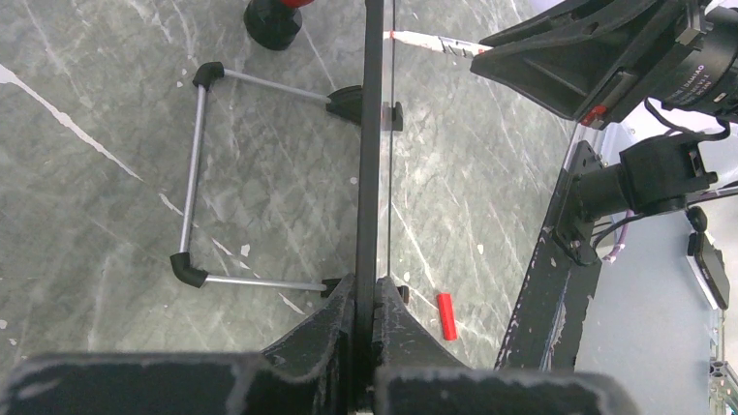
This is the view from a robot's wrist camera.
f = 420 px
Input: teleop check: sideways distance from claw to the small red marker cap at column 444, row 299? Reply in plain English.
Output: The off-center distance of the small red marker cap at column 444, row 299 from the gripper centerline is 0.056 meters right.
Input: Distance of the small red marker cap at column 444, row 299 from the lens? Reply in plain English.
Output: The small red marker cap at column 444, row 299 sits 0.377 meters from the camera.
